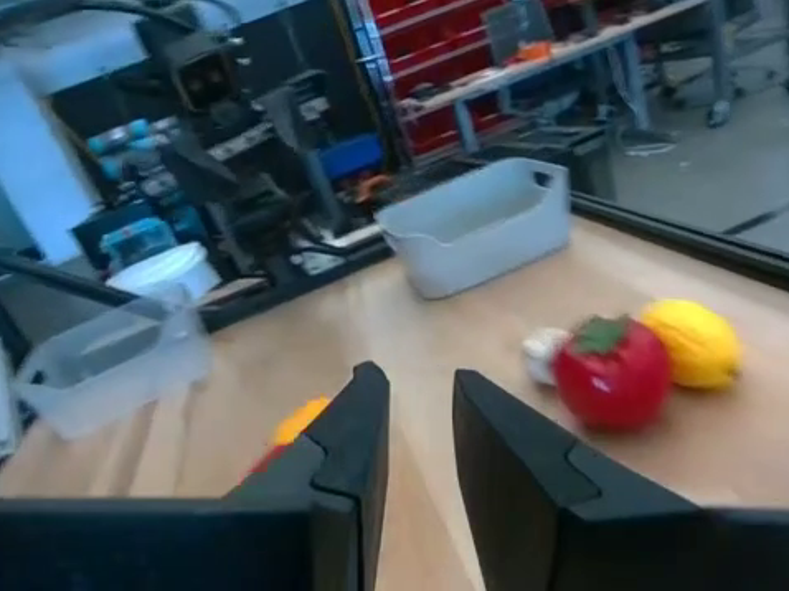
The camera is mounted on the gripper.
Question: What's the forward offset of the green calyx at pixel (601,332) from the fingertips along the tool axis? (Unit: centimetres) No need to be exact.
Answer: 20 centimetres.

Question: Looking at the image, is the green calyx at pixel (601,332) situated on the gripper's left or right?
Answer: Right.

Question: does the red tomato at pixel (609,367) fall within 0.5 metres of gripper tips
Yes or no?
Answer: Yes.

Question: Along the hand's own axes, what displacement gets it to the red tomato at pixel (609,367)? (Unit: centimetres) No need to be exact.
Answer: Right by 12 centimetres, then down by 9 centimetres, then forward by 17 centimetres.

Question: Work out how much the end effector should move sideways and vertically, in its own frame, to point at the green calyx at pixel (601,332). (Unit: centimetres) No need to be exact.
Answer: Right by 12 centimetres, then down by 8 centimetres.

